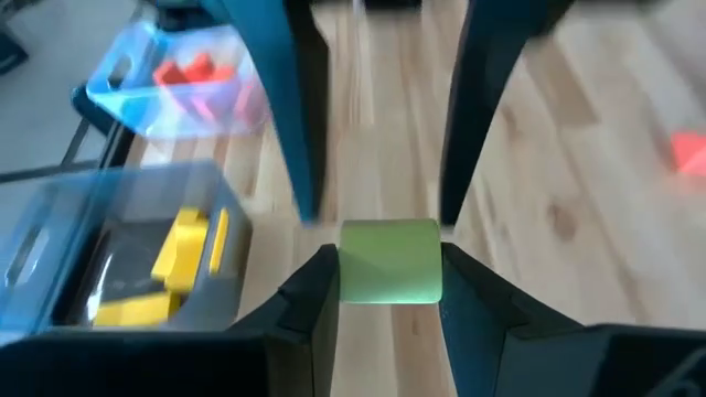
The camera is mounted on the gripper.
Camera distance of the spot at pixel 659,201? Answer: 29.0 centimetres
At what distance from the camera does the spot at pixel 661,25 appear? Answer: 38.3 centimetres
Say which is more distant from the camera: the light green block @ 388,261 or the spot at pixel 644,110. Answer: the spot at pixel 644,110
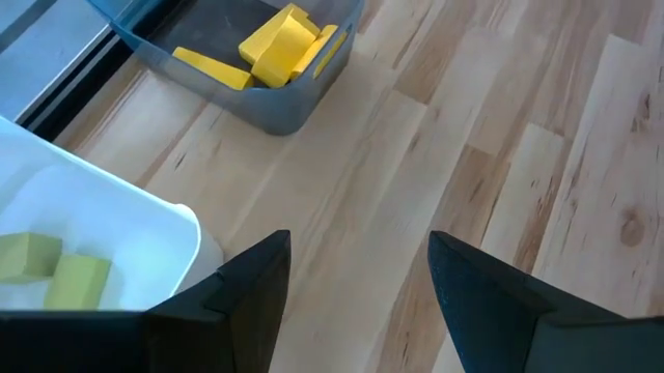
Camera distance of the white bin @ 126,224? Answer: 26.1 centimetres
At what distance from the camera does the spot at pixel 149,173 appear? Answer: 27.9 centimetres
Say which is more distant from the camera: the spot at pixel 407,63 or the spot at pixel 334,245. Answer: the spot at pixel 407,63
